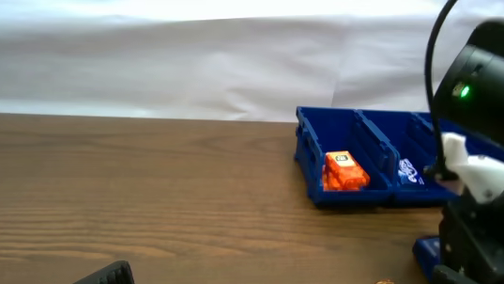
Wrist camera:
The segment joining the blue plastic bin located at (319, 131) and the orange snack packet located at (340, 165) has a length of 11.2 cm.
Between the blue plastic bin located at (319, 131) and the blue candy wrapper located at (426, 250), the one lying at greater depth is the blue plastic bin.
